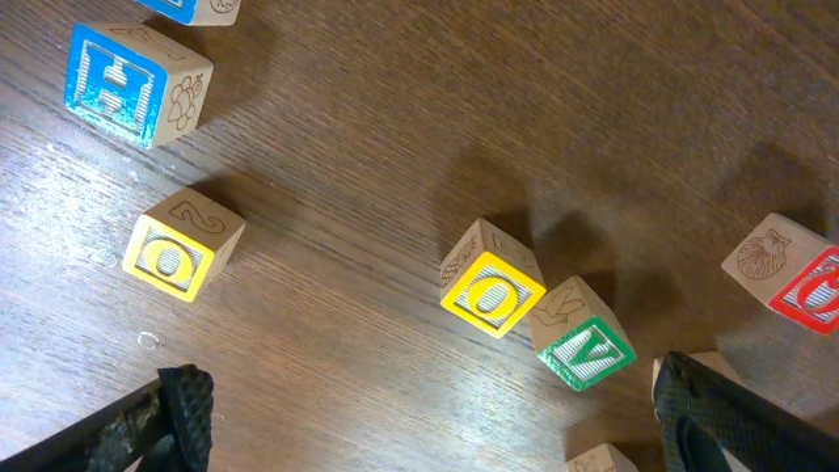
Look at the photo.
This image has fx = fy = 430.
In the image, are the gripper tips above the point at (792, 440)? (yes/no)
Yes.

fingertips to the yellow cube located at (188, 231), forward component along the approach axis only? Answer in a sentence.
Along where the gripper points, the separation between its tips and the yellow cube located at (188, 231) is 77 mm.

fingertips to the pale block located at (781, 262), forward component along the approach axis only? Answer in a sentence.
Along where the gripper points, the separation between its tips and the pale block located at (781, 262) is 68 mm.

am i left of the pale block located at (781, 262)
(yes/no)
Yes

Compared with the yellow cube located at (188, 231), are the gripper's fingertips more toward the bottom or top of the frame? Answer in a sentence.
The gripper's fingertips are nearer the bottom of the frame than the yellow cube located at (188, 231).

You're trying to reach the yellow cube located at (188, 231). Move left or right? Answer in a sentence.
The yellow cube located at (188, 231) lies to the gripper's left.

